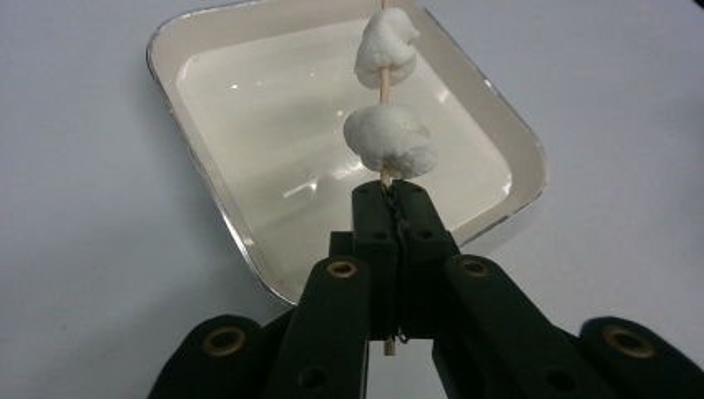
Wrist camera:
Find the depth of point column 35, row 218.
roughly 12.8 centimetres
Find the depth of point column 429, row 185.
roughly 17.3 centimetres
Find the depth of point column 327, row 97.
roughly 18.3 centimetres
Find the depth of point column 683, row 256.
roughly 19.4 centimetres
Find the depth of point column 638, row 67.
roughly 27.0 centimetres
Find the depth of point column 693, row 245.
roughly 19.9 centimetres
